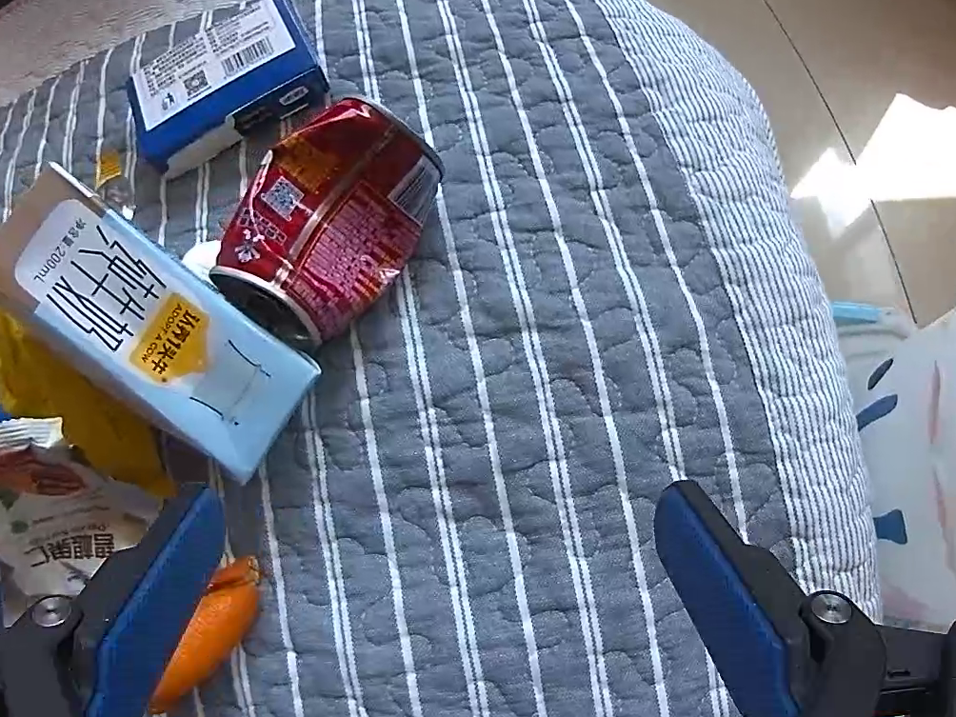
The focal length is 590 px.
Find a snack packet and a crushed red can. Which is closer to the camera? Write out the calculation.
Snack packet: at (49, 517), depth ≈ 17.6 cm
Crushed red can: at (334, 222), depth ≈ 20.5 cm
Comparison: 17.6 < 20.5
Closer to the camera: snack packet
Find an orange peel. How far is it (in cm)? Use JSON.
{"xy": [210, 641], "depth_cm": 17.4}
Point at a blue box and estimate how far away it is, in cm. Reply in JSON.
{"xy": [225, 74], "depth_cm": 23.9}
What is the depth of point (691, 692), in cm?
16.7
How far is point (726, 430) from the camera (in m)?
0.20
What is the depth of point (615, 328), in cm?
21.2
